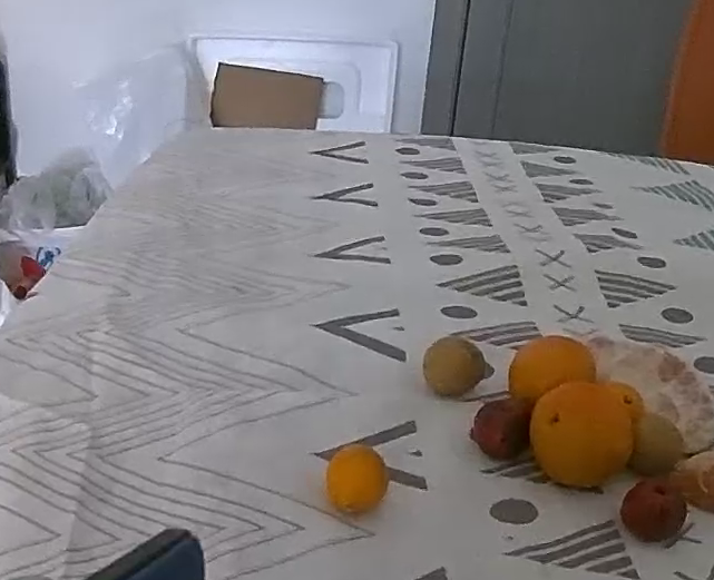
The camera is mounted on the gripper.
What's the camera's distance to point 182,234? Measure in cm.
Roughly 49.3 centimeters from the viewpoint.
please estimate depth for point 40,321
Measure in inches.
Roughly 15.9 inches from the viewpoint.
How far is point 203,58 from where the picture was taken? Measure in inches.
71.2 inches from the camera.
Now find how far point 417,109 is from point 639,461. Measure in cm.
Roughly 162.8 centimeters.
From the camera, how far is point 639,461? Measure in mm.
About 317 millimeters.
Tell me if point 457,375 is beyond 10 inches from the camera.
Yes.
